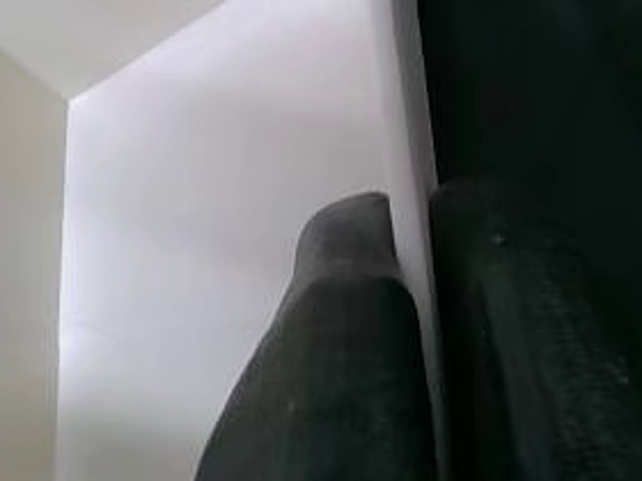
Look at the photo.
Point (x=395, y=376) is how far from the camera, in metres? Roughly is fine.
0.06

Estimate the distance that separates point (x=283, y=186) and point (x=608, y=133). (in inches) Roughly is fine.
2

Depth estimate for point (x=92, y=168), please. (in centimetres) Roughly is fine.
14

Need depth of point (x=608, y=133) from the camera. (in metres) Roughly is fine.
0.10

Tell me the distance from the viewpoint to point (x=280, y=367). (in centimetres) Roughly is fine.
6

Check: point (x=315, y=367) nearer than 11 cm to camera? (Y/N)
Y

